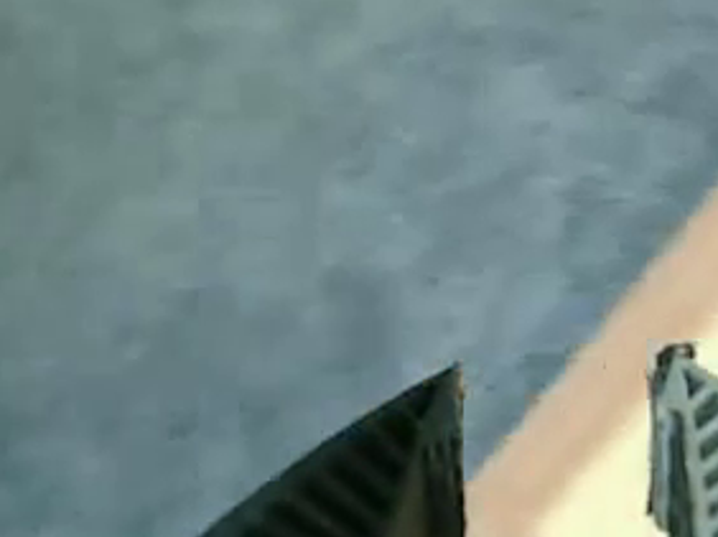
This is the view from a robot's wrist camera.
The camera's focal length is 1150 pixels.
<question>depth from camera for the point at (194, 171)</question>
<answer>Around 0.204 meters.</answer>
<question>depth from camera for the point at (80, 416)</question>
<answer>Around 0.221 meters.</answer>
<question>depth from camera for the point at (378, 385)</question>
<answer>Around 0.200 meters.</answer>
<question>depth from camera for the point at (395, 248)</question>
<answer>Around 0.194 meters.</answer>
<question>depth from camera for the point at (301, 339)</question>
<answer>Around 0.203 meters.</answer>
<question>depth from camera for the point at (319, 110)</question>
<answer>Around 0.194 meters.</answer>
